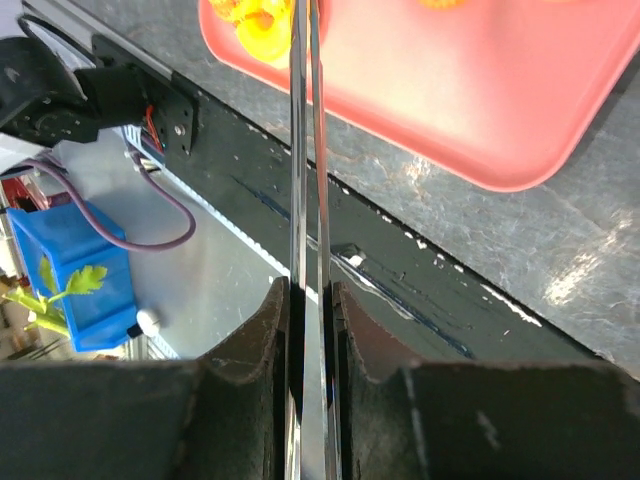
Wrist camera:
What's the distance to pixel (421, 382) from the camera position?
Approx. 3.5 cm.
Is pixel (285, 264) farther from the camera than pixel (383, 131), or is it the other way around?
Pixel (285, 264).
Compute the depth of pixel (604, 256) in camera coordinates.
Approx. 22.1 cm.
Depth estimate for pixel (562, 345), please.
Approx. 25.3 cm.
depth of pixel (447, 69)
Approx. 23.4 cm.
